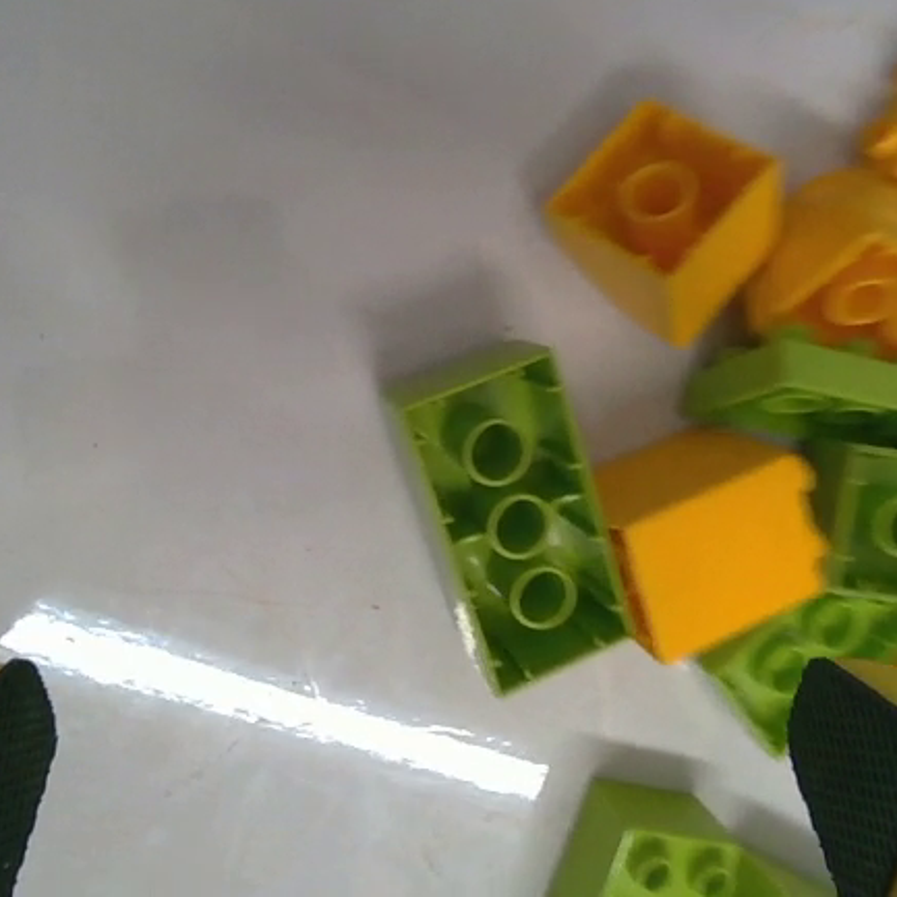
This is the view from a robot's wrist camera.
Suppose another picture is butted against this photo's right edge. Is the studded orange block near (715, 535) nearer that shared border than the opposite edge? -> yes
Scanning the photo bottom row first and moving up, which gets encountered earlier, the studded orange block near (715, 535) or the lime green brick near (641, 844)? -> the lime green brick
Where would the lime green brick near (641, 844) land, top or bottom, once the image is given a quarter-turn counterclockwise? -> top
